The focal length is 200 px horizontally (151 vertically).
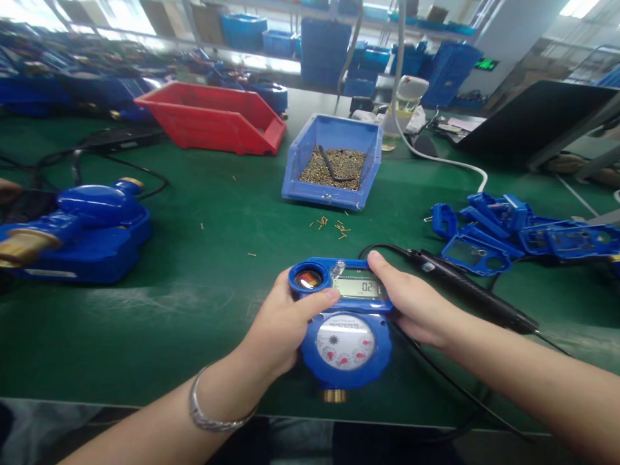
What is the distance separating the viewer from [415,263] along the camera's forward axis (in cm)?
32.7

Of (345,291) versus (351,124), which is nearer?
(345,291)

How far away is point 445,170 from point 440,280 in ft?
1.505

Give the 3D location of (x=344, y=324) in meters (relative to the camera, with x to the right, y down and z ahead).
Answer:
(0.035, 0.122, 0.201)

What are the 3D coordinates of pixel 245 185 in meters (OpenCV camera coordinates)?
(-0.138, -0.138, 0.461)

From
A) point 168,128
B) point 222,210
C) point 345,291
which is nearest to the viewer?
point 345,291

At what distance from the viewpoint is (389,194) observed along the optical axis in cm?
47.2

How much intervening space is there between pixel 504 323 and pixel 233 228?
0.461m

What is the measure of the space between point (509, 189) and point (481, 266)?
436 millimetres

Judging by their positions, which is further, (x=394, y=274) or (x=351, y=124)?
(x=351, y=124)

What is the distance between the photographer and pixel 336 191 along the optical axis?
381 millimetres

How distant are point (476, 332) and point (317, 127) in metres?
0.541

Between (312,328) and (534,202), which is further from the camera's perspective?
(534,202)

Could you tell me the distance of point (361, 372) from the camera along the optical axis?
17.2 cm

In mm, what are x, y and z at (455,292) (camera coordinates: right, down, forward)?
(225, 123, 297)

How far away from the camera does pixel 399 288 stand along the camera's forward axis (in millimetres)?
178

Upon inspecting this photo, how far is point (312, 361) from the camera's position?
0.572 feet

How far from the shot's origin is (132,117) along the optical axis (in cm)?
55.2

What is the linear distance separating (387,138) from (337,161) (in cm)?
24.4

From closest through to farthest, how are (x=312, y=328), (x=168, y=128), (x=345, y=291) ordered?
(x=312, y=328) → (x=345, y=291) → (x=168, y=128)

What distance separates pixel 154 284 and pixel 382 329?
31.2cm

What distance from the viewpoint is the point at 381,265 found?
0.201 metres

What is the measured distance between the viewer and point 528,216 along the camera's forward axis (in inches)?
15.30
